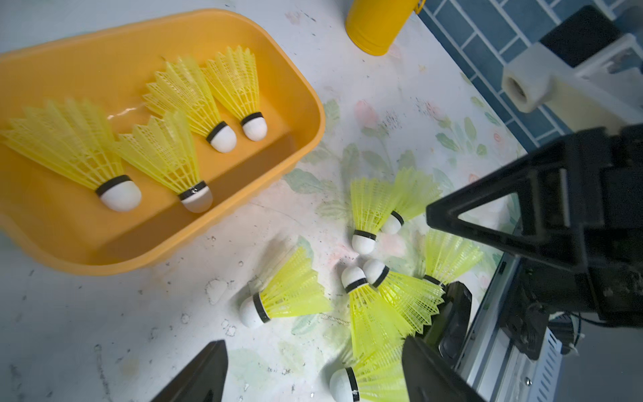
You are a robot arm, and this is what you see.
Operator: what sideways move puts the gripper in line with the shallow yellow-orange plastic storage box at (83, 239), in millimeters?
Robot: Estimate: 189 millimeters to the left.
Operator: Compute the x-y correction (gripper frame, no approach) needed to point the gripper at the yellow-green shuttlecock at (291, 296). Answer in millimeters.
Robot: It's 20 millimeters to the left and 61 millimeters down in the gripper's frame.
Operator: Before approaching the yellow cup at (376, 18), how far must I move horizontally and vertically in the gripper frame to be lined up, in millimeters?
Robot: To line the gripper up with the yellow cup at (376, 18) in its own frame, it should move 96 millimeters to the right and 183 millimeters up.
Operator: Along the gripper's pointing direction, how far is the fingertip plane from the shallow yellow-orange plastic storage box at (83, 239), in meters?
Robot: Estimated 0.094 meters.
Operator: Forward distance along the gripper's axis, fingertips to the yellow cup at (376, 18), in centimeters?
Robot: 37.5 centimeters or so.
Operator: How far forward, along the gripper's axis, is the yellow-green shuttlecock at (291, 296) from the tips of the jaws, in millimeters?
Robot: About 83 millimeters along the axis.
